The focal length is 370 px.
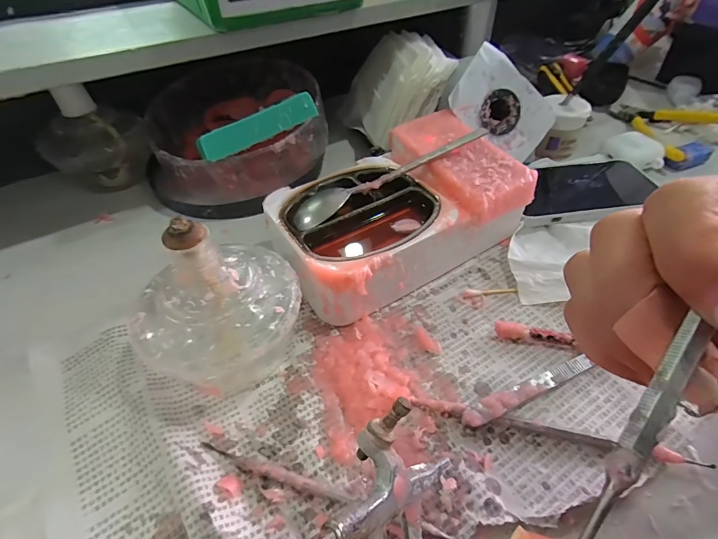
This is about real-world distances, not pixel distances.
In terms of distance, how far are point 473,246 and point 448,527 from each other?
0.623ft

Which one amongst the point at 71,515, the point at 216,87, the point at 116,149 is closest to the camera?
the point at 71,515

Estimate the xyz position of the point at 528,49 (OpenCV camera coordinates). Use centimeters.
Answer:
(27.8, -36.0, 60.8)

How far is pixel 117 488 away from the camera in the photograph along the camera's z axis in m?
0.195

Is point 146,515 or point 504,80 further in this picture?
point 504,80

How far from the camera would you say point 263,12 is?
0.955 feet

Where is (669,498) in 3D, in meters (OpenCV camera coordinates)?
(0.158, 0.116, 0.188)

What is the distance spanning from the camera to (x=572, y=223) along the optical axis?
0.319 m

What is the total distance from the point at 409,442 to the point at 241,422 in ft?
0.321

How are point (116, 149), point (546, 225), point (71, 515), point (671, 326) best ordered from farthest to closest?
point (116, 149) → point (546, 225) → point (71, 515) → point (671, 326)

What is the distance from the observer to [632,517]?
18.2cm

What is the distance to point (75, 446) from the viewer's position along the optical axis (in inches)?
8.25

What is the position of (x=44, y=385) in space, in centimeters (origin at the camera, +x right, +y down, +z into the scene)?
(-19.9, 7.3, 23.5)

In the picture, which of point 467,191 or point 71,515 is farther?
point 467,191

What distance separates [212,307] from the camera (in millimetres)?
193

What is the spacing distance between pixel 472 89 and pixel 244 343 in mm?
294

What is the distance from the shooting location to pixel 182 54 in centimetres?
29.4

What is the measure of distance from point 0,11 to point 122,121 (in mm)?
121

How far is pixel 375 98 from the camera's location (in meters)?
0.413

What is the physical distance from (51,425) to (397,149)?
1.010 feet

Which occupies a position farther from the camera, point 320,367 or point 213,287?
point 320,367

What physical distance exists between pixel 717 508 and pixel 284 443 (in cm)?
22.3

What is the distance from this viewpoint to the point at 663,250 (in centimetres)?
9.7
